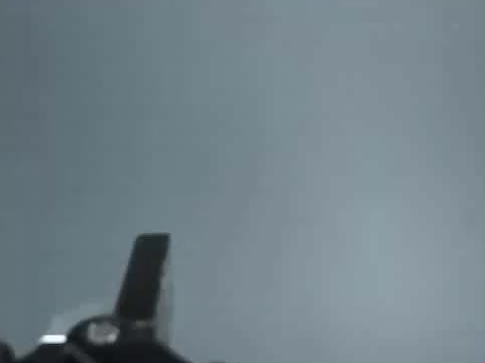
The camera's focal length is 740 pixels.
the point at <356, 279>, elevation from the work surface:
0 in.
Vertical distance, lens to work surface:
18 in.
